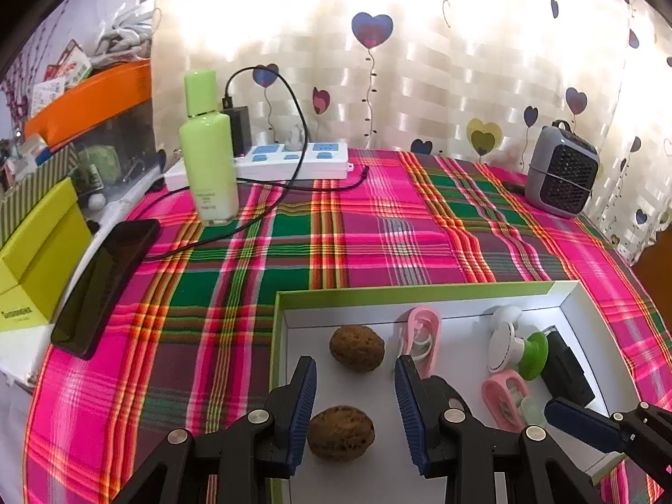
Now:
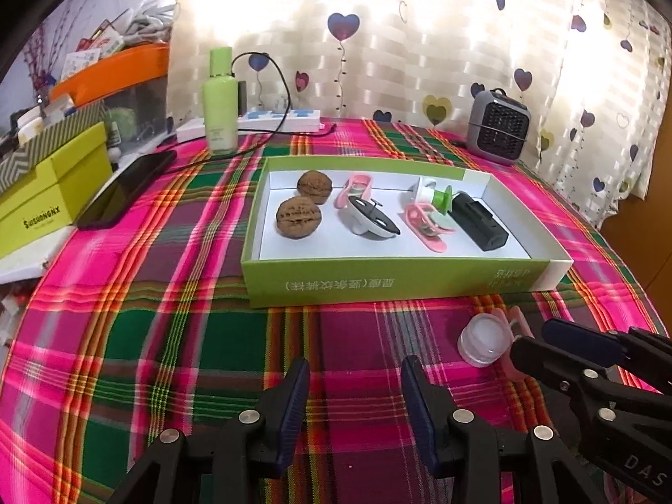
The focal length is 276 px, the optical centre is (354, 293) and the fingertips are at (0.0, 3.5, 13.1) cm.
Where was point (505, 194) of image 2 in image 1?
[587, 307]
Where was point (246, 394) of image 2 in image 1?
out of view
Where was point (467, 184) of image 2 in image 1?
[550, 297]
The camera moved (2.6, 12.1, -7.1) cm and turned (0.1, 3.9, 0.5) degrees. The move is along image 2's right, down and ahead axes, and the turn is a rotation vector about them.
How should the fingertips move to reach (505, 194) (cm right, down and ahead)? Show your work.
Match in image 1: (587, 307)
Lens distortion: too large to triangulate
Estimated depth: about 24.5 cm
Right of the camera: about 15.8 cm
Down from the camera: about -10.3 cm
Offset = (right, down, depth) - fingertips = (15.8, -10.3, 24.5) - (0.0, 3.5, 13.1) = (15.8, -13.8, 11.4) cm
If I closed now, would that point be between the fingertips? no
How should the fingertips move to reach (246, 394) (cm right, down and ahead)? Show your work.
Match in image 1: out of view, so can't triangulate
Estimated depth: about 12.0 cm
Right of the camera: about -5.2 cm
Down from the camera: about 4.9 cm
Offset = (right, down, depth) - fingertips = (-5.2, 4.9, 12.0) - (0.0, 3.5, 13.1) = (-5.2, 1.4, -1.1) cm
If I closed now, would that point be between the fingertips? no
